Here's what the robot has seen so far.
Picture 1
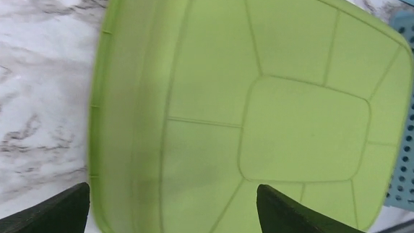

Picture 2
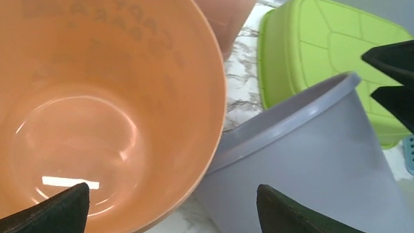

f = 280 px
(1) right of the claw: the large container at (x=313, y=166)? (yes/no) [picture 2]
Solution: yes
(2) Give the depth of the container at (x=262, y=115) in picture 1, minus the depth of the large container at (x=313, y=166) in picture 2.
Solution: -1.4 in
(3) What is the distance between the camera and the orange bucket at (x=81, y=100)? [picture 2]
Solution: roughly 14.9 in
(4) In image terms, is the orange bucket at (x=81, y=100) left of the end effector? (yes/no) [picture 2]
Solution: yes
